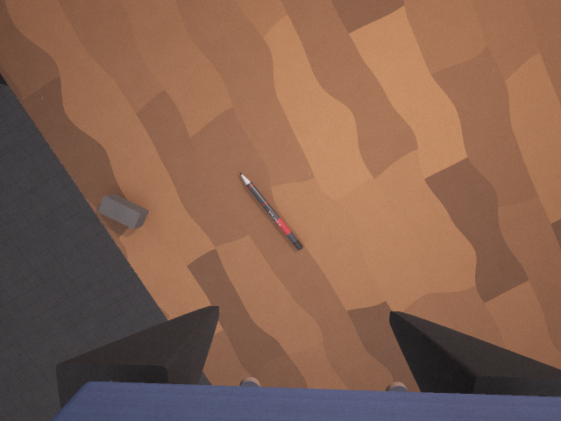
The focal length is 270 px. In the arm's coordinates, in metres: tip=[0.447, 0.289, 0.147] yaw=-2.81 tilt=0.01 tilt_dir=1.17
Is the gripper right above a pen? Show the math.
Pen: at (272, 212)
Where the gripper would land: (292, 214)
Offset right in the image ≈ -0.027 m
Offset up in the image ≈ 0.004 m
Image right, in the arm's axes = (cos(yaw), sin(yaw)) = (cos(-2.81), sin(-2.81)) = (-0.946, -0.326)
Image up, in the arm's axes = (-sin(yaw), cos(yaw)) = (0.326, -0.946)
Move = offset right × image right + offset up × image up = -0.027 × (-0.946, -0.326) + 0.004 × (0.326, -0.946) = (0.027, 0.005) m
New position = tip + move = (0.447, 0.289) + (0.027, 0.005) = (0.474, 0.294) m
Length of the move = √(0.027² + 0.005²) = 0.027 m
Lined up (within 0.02 m)? 0.027 ≥ 0.02, so no
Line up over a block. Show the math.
Block: at (123, 210)
Where the gripper would land: (292, 214)
Offset right in the image ≈ -0.218 m
Offset up in the image ≈ 0.003 m
Image right, in the arm's axes = (cos(yaw), sin(yaw)) = (cos(-2.81), sin(-2.81)) = (-0.946, -0.326)
Image up, in the arm's axes = (-sin(yaw), cos(yaw)) = (0.326, -0.946)
Move = offset right × image right + offset up × image up = -0.218 × (-0.946, -0.326) + 0.003 × (0.326, -0.946) = (0.207, 0.068) m
New position = tip + move = (0.447, 0.289) + (0.207, 0.068) = (0.654, 0.357) m
Length of the move = √(0.207² + 0.068²) = 0.218 m
Lined up already (within 0.02 m)? 0.218 ≥ 0.02, so no
